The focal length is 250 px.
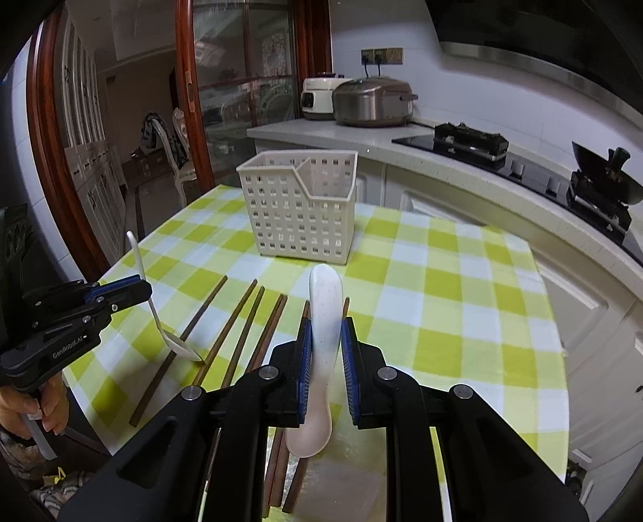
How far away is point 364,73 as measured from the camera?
1.017m

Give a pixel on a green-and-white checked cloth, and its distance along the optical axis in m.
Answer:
[441, 289], 0.315 m

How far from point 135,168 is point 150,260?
215.57 inches

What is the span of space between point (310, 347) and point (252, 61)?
1.474 meters

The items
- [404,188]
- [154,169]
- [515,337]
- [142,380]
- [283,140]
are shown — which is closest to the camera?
[142,380]

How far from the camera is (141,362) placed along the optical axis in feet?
0.774

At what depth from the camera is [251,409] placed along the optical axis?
0.202ft

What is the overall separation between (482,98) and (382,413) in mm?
1139

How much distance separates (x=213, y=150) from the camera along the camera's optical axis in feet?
3.626

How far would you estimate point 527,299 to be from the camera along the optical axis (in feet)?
0.929

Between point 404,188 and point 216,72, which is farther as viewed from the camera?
point 216,72

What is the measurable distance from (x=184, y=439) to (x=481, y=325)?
321 millimetres

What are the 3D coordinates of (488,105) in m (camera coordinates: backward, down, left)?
(-0.675, -0.648, -0.667)

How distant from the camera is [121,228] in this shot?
6.640ft

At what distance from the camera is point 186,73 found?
2.474 ft

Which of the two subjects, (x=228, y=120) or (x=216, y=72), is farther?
(x=228, y=120)

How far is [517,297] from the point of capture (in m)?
0.289

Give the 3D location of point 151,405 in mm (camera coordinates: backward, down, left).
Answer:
(-194, 156, 192)

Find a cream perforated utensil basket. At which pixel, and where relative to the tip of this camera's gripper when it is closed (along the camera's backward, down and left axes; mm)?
(302, 205), offset (-181, -114, 28)
